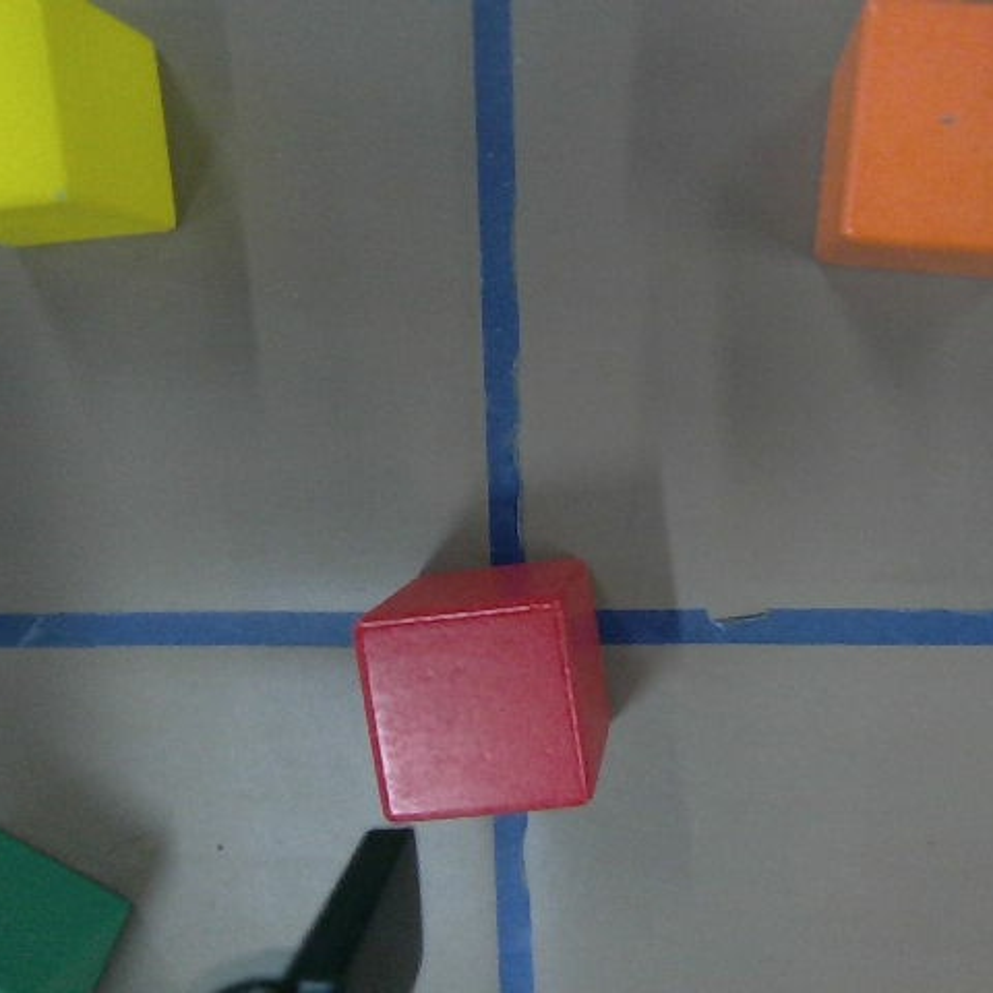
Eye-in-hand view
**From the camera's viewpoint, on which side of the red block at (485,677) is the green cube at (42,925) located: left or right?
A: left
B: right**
A

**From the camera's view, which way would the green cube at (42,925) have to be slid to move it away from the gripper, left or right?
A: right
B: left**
B

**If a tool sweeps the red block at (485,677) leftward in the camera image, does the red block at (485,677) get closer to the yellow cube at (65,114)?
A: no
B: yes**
B

